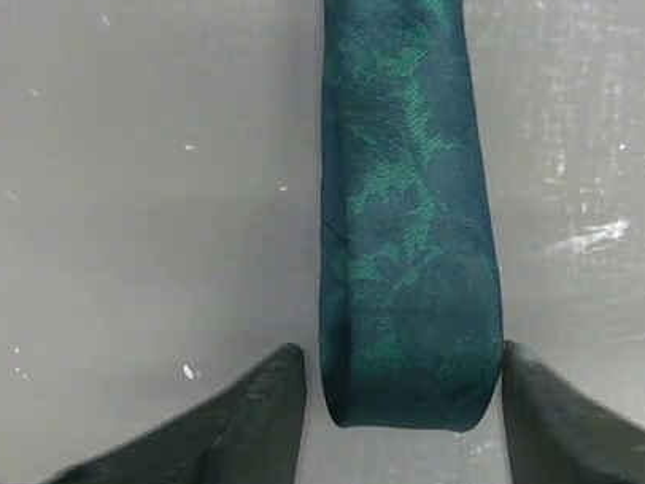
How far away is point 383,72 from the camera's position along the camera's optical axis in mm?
135

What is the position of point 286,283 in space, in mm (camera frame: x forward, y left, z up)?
(174, 9, -12)

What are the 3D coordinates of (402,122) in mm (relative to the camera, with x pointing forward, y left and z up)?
(131, -17, 25)

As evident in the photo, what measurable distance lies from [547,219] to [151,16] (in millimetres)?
116

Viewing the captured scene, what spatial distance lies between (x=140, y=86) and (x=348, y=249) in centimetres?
8.4

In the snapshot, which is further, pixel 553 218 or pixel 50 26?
pixel 50 26

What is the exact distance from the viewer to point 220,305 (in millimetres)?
179

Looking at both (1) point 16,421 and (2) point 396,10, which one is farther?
(1) point 16,421

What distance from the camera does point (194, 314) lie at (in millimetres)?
181

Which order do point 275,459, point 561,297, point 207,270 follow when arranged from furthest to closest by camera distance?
point 207,270, point 561,297, point 275,459

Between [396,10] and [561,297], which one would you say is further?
[561,297]

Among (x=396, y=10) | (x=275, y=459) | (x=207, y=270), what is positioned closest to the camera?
(x=275, y=459)

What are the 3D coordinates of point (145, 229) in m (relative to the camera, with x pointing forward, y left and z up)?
(0.181, 0.049, 0.003)

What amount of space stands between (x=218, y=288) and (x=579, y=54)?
0.372 feet

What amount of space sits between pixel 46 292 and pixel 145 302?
0.030 m

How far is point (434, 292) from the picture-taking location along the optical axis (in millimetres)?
123

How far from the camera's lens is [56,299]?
189 millimetres

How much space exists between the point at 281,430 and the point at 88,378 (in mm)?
91

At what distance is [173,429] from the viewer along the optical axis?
0.096m

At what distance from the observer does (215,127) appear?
6.79 inches

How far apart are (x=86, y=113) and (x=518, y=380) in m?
0.134

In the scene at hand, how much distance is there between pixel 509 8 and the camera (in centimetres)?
15.1

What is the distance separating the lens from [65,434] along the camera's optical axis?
195 millimetres
